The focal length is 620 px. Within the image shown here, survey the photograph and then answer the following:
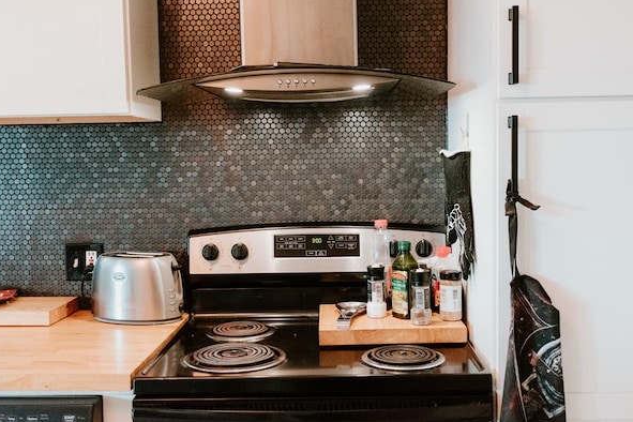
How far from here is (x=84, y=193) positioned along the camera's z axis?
2.06 m

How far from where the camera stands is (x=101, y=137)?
6.72 feet

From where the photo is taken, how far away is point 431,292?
1.81m

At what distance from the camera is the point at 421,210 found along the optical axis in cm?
202

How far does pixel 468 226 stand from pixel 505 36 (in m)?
0.51

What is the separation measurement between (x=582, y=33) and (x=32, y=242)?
176 cm

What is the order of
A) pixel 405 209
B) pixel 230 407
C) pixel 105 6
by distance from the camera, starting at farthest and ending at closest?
pixel 405 209, pixel 105 6, pixel 230 407

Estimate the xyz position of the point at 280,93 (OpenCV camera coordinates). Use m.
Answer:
(-0.11, -0.35, 1.84)

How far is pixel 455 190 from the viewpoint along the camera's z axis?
1.81 meters

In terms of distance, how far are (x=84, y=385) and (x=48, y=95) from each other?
795 mm

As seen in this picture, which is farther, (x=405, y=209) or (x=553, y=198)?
(x=405, y=209)

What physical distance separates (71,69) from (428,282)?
3.75 ft

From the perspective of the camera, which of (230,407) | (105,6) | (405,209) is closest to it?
(230,407)

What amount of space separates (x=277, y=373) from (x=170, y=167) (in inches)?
34.6

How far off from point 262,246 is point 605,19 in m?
1.14

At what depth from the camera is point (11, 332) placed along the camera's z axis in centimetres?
181

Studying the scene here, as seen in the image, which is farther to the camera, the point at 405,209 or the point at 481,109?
the point at 405,209

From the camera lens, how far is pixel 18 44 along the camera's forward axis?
5.61ft

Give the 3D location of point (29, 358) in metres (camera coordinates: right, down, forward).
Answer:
(-0.72, 0.37, 1.56)

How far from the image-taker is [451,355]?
1611mm

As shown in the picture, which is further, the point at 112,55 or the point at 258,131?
the point at 258,131

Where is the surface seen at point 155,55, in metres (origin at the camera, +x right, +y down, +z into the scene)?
(-0.51, -0.49, 1.97)

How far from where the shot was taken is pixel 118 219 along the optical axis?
206 centimetres
